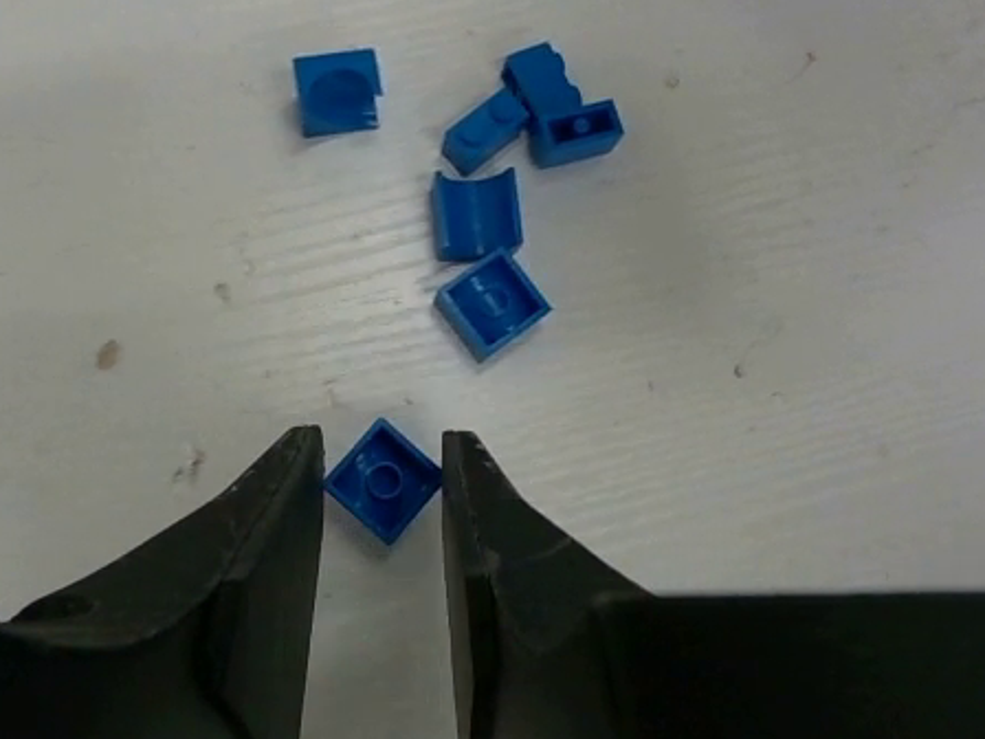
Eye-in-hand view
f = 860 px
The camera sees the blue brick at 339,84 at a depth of 0.17 m.
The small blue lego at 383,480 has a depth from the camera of 0.16 m.
